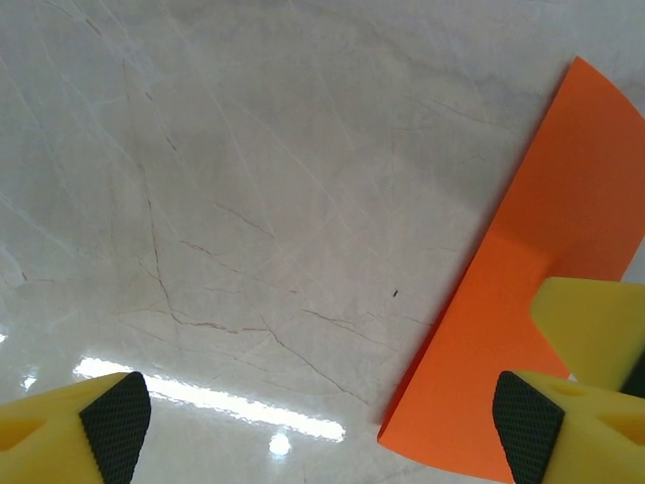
In terms of distance to the camera, between the sheet at (543, 253) and the surface at (327, 336) the larger belongs to the sheet at (543, 253).
Measured from the camera, the closer of the surface at (453, 394) and the surface at (319, 31) is the surface at (319, 31).
Measured in 3D, the distance from the surface at (453, 394) to the sheet at (543, 253) is 8.1 centimetres.
